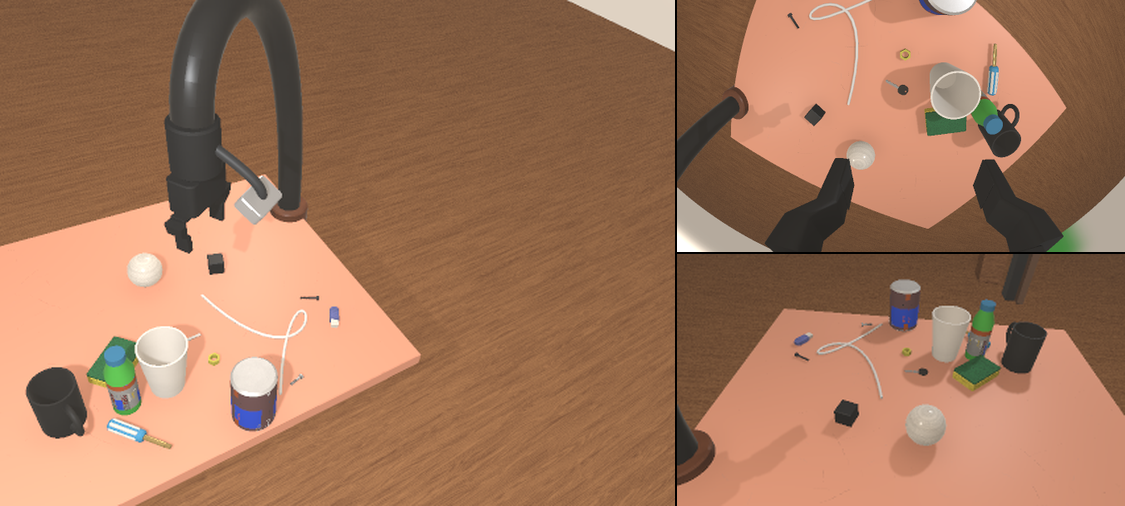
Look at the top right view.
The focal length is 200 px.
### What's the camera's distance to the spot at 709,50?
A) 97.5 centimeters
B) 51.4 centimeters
A) 97.5 centimeters

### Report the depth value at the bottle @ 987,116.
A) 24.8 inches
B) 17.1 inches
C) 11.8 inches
C) 11.8 inches

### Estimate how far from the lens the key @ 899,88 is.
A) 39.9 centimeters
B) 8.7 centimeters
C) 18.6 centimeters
A) 39.9 centimeters

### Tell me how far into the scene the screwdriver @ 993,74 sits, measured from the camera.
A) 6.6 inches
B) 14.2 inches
B) 14.2 inches

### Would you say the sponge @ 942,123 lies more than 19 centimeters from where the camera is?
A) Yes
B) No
A) Yes

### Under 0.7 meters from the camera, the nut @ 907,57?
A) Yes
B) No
A) Yes

